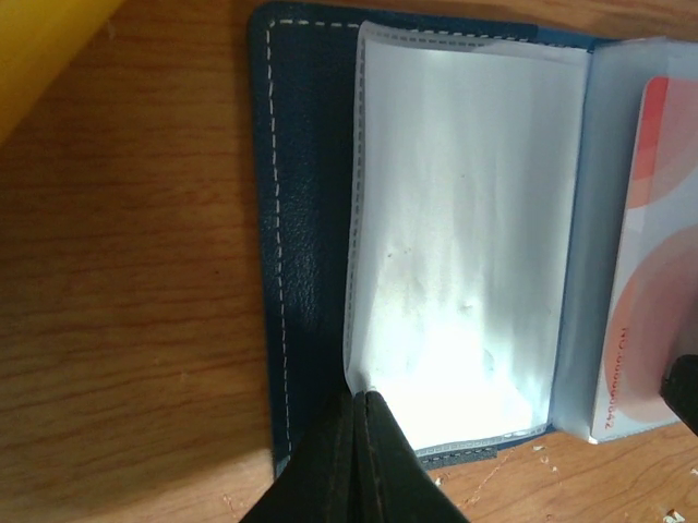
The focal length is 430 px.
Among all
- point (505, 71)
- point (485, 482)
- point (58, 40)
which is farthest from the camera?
point (485, 482)

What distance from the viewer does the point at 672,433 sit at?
0.476 ft

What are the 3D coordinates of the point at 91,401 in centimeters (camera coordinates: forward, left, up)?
(8.1, 4.9, -2.7)

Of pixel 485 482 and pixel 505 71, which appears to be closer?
pixel 505 71

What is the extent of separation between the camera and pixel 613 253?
9.8cm

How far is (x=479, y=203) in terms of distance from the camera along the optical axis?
9.4cm

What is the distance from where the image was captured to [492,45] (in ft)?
0.289

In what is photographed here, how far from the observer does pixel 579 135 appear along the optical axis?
99mm

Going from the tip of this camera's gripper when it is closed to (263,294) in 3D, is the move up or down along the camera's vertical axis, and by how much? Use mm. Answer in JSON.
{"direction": "up", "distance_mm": 28}

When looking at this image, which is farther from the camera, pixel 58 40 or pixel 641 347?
pixel 641 347

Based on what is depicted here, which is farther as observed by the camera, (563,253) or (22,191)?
(563,253)

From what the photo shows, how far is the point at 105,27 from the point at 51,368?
61 mm

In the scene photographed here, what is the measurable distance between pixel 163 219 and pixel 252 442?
0.171ft

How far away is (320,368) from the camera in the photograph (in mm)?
93

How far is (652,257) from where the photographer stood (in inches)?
3.89

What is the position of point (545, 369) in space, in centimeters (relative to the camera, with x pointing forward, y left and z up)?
(11.1, -5.2, -2.8)

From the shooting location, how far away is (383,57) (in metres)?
0.081

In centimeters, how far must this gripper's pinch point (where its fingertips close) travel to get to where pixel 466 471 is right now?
4.5

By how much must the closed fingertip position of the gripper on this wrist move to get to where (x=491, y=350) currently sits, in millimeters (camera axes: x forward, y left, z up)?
(9, -34, 13)

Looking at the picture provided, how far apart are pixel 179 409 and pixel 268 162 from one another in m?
0.053

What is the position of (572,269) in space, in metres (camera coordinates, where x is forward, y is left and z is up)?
(0.106, -0.057, -0.002)

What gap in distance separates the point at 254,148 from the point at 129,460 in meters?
0.068

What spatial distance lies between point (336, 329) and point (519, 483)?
81 mm

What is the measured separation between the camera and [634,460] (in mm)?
142

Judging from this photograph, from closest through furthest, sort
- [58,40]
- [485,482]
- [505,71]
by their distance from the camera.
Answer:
[58,40]
[505,71]
[485,482]

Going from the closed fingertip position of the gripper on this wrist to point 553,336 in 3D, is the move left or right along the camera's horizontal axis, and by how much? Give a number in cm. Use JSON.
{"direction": "right", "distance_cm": 5.2}

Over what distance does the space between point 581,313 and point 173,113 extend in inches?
4.01
